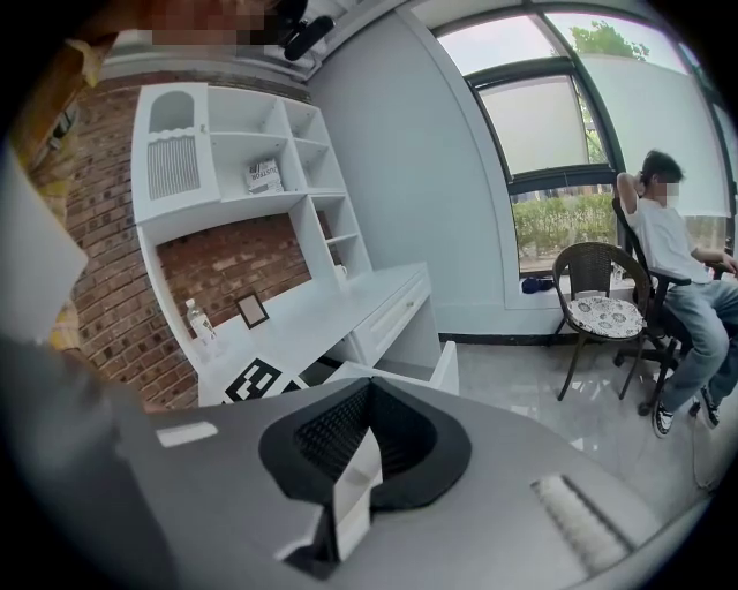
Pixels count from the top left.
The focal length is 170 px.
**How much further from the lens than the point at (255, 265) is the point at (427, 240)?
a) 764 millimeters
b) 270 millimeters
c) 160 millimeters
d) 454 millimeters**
b

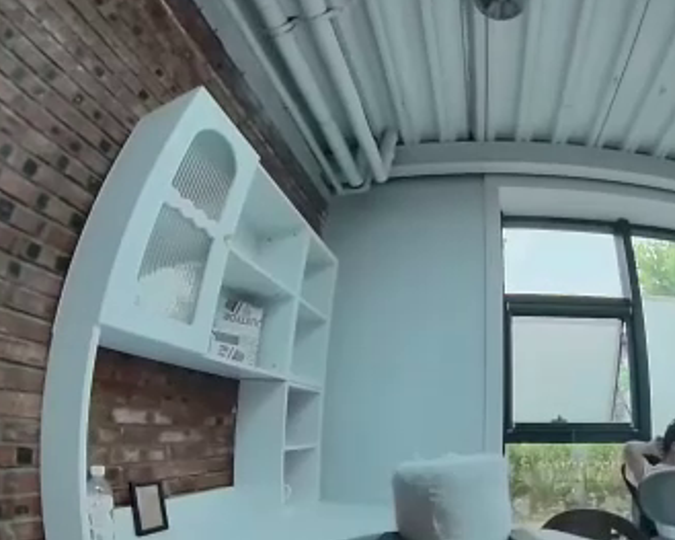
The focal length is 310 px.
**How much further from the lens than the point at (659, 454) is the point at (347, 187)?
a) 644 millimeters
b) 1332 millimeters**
b

